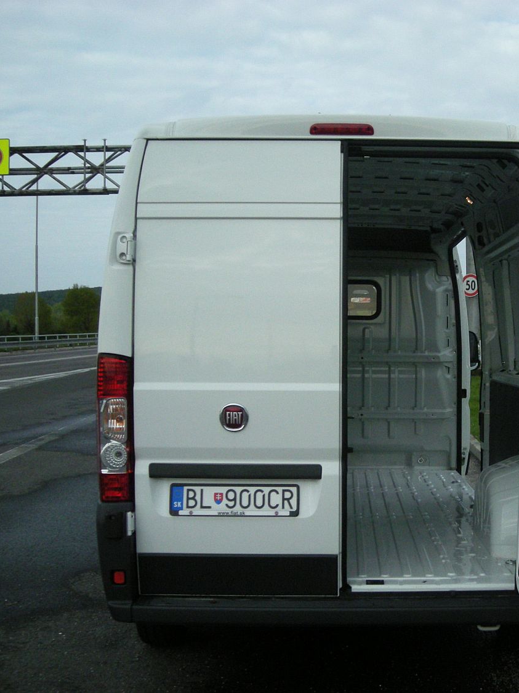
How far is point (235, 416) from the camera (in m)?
3.856
